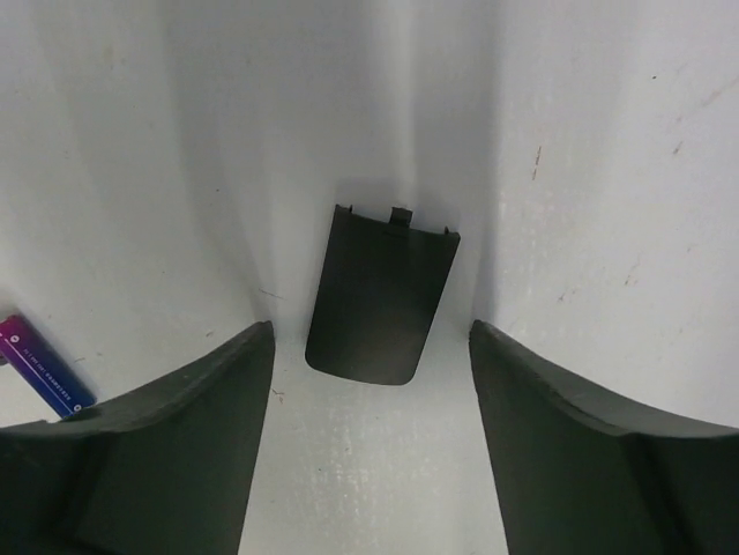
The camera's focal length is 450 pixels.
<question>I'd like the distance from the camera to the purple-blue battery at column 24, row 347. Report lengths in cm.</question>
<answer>14.6</answer>
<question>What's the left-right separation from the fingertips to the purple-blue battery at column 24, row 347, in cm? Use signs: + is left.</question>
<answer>11.4</answer>
